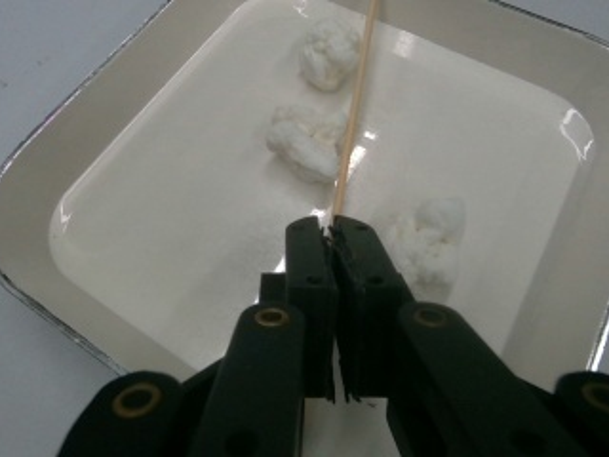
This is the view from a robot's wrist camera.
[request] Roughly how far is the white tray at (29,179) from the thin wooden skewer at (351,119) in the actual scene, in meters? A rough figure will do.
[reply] 0.10 meters.
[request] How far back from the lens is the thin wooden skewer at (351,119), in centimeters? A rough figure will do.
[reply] 14 centimeters.
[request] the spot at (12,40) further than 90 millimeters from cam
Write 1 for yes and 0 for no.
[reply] 1
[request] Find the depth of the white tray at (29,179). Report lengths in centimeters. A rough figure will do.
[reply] 11 centimeters.
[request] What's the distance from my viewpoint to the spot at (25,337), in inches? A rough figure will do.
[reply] 4 inches.
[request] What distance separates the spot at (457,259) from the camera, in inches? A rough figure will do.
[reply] 5 inches.
